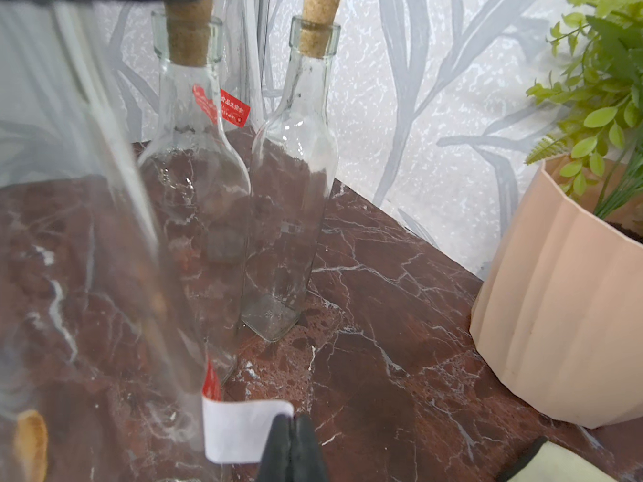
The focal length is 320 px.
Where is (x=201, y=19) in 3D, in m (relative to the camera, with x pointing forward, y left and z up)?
(0.129, 0.050, 0.085)

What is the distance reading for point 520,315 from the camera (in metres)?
0.311

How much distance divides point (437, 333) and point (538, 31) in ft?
1.119

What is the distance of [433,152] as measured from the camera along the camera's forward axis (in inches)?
20.23

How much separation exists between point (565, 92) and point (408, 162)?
0.694ft

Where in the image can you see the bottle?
(15, 213)

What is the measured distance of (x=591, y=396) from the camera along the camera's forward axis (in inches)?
11.62

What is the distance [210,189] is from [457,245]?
44.5 cm

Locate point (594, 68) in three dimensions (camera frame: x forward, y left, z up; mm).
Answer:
(333, -254, 151)

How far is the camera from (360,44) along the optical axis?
1.798 ft

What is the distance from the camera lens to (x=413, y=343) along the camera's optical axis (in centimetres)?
36.7

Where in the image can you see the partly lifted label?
(238, 432)

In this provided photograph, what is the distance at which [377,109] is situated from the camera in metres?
0.558

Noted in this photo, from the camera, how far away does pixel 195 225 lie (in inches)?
6.70

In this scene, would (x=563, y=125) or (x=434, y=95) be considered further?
(x=434, y=95)

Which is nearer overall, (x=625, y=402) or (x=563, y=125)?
(x=625, y=402)

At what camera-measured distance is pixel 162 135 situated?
152 millimetres

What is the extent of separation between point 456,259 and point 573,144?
201mm

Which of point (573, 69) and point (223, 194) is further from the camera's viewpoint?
point (573, 69)
